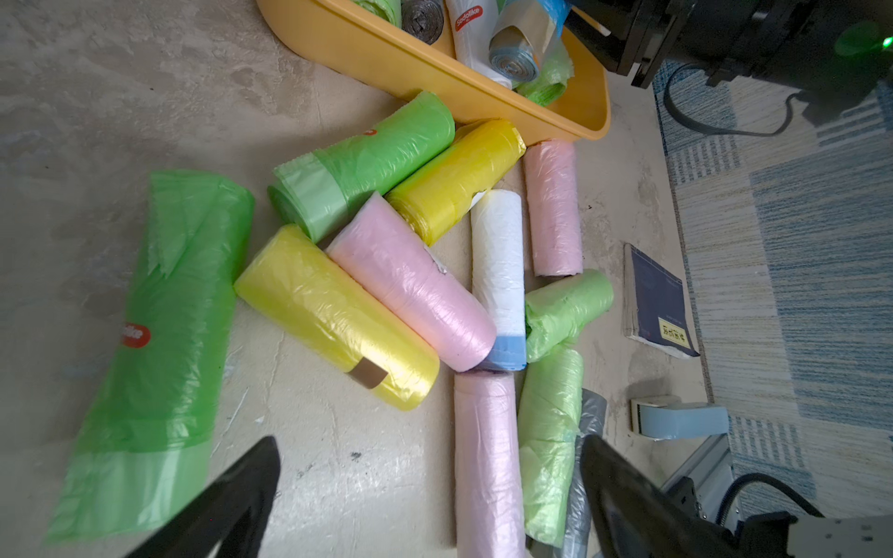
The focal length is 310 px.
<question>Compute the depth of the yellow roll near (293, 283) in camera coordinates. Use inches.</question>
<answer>Approximately 6.4 in.</answer>
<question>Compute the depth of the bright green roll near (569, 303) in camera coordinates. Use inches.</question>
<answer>Approximately 11.3 in.</answer>
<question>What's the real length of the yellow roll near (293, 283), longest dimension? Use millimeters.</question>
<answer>124 mm or so.</answer>
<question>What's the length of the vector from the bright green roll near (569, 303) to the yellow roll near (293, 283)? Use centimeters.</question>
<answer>About 23.6 cm, straight-line.</answer>
